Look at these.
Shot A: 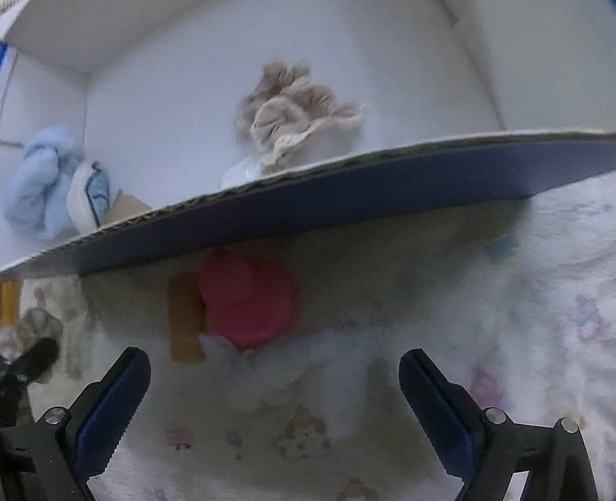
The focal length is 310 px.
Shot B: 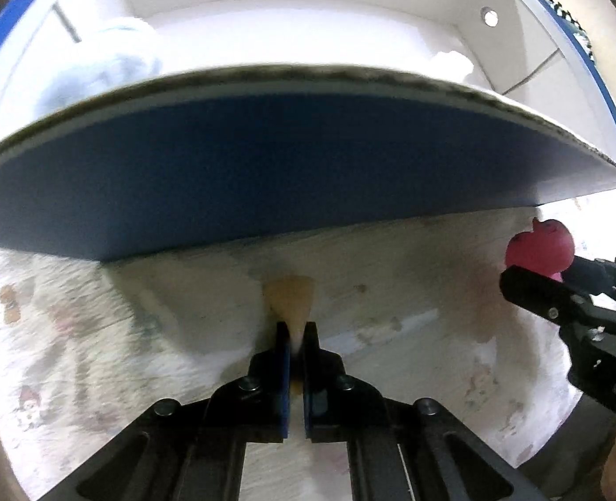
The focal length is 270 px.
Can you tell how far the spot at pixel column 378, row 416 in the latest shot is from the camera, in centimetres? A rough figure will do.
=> 6 cm
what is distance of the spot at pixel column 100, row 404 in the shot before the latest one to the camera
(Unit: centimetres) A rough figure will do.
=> 6 cm
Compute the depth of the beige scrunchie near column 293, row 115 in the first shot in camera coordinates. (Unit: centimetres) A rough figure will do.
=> 13 cm
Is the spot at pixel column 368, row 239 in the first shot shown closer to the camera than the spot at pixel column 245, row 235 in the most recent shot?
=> Nope
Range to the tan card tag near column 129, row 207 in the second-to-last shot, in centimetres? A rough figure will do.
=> 18 cm
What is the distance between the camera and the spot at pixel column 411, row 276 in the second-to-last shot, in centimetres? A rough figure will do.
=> 14 cm
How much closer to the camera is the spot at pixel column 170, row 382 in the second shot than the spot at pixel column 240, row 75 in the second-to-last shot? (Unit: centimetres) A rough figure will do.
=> 7 cm
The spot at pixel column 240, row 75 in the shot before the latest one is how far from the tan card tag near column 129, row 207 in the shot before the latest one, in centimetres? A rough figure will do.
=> 12 cm
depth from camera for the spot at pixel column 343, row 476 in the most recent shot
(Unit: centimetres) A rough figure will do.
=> 10 cm
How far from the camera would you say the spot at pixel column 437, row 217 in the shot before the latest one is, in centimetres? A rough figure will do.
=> 14 cm
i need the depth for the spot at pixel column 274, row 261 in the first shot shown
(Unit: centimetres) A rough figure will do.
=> 16 cm
